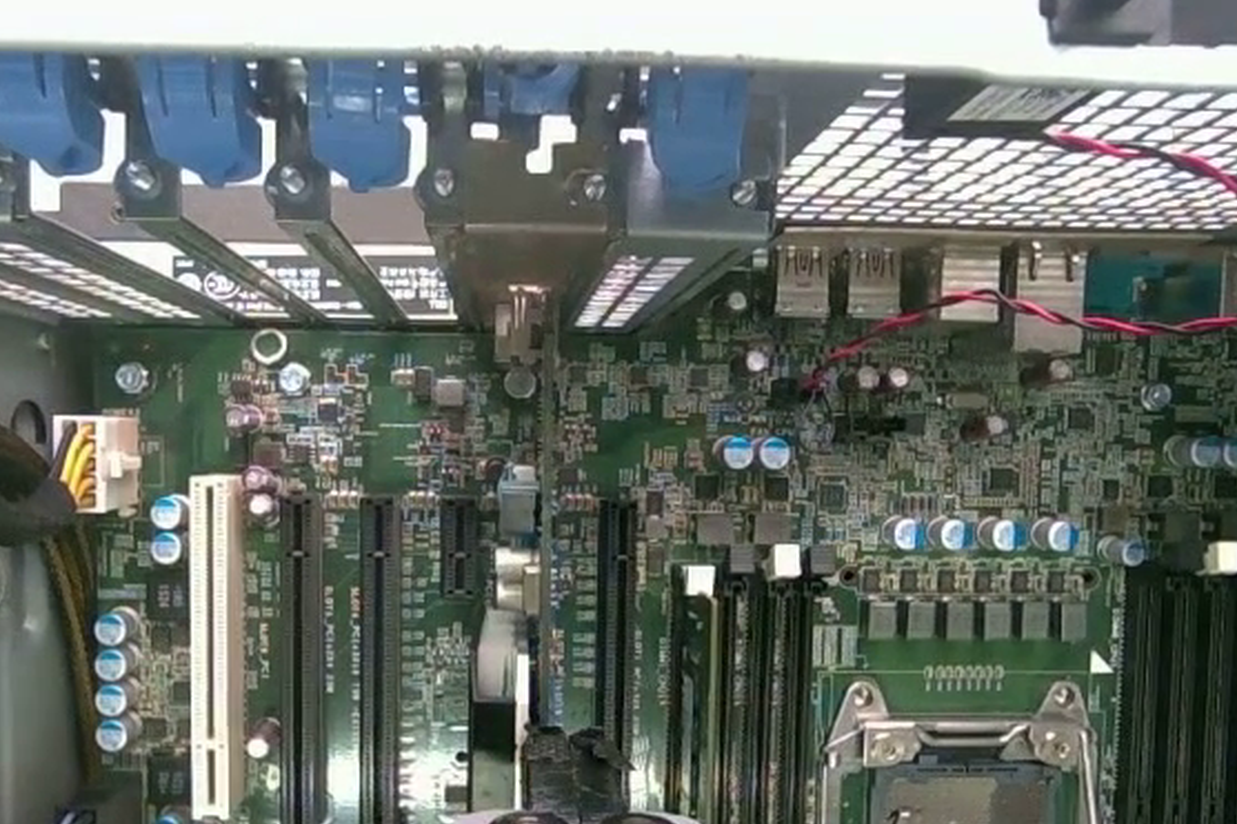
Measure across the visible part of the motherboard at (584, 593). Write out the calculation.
Physical span ≈ 27.5 cm
Edge pixels: (101, 576), (1133, 614)
Apparent span = √((1133 − 101)² + (614 − 576)²) = 1033 px
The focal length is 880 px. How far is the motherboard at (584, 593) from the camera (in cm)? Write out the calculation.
Distance from the camera = focal length × physical span / apparent span = 880 × 27.5 / 1033 = 23.4 cm
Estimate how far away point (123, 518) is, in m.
0.23
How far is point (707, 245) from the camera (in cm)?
12.4
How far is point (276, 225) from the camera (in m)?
0.12
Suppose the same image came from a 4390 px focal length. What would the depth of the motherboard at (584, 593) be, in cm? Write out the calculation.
Distance from the camera = focal length × physical span / apparent span = 4390 × 27.5 / 1033 = 116.9 cm
